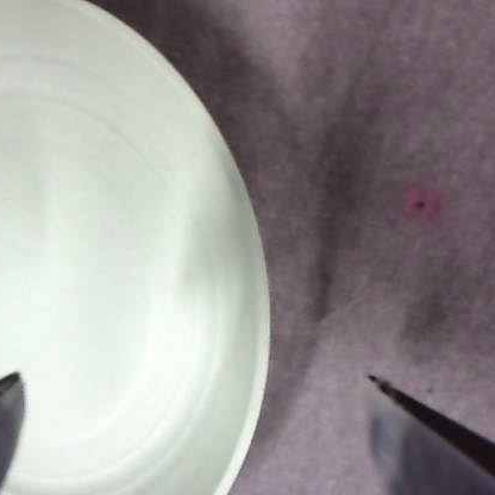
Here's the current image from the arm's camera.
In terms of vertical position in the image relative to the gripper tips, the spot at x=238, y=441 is further down.
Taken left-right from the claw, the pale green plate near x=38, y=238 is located 0.059 meters to the left.
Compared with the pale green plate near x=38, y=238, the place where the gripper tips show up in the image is lower.
